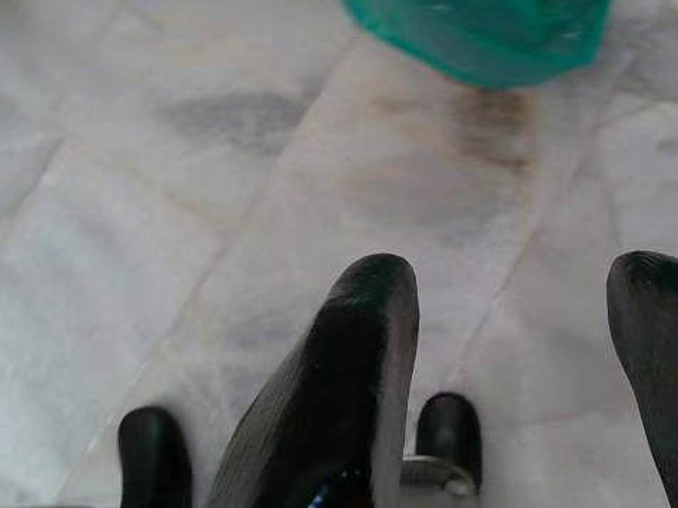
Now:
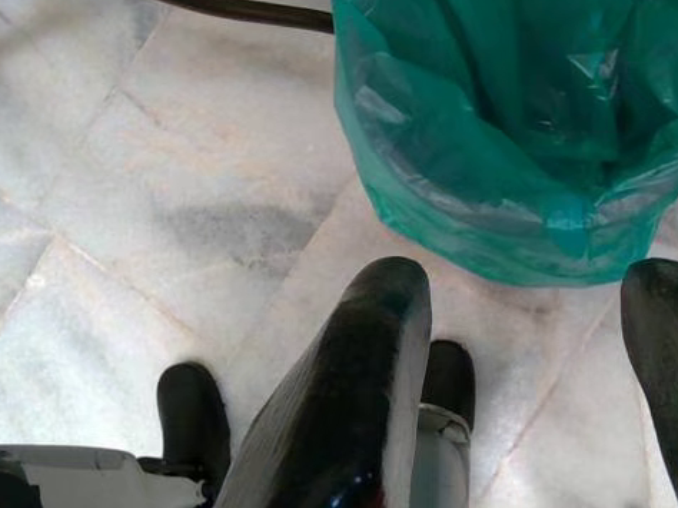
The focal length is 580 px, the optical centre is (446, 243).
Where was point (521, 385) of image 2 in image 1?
[505, 231]
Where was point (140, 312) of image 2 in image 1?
[147, 197]
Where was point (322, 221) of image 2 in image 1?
[313, 100]
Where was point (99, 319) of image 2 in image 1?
[109, 207]
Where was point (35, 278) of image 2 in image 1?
[47, 176]
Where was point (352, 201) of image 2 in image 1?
[340, 82]
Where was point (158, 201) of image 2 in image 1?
[161, 98]
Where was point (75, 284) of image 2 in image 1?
[86, 177]
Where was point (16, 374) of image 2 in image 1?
[33, 262]
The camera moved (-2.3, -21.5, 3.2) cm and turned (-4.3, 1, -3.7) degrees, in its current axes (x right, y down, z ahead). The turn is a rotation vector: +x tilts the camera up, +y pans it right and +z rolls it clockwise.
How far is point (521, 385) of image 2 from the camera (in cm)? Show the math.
Same point in image 1: (505, 231)
Lens distortion: small
Without the rotation = (505, 231) rotated by (4.3, -1, 3.7) degrees = (497, 191)
Shift in y = 191 - 385 = -194 px
Pixels from centre = 191 - 243 = -52 px
Depth = (focal length · move down - pixels from centre · move ahead) / shift = (580 · (-21.5) - (-52) · 3.2) / (-194) = (-12470 - (-166.4)) / (-194) = -12303.6 / (-194) = 63.4 cm
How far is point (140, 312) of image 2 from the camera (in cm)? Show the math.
Same point in image 1: (147, 197)
Lens distortion: small
Without the rotation = (147, 197) rotated by (4.3, -1, 3.7) degrees = (136, 132)
Shift in y = 132 - 312 = -180 px
Pixels from centre = 132 - 243 = -111 px
Depth = (focal length · move down - pixels from centre · move ahead) / shift = (580 · (-21.5) - (-111) · 3.2) / (-180) = (-12470 - (-355.2)) / (-180) = -12114.8 / (-180) = 67.3 cm
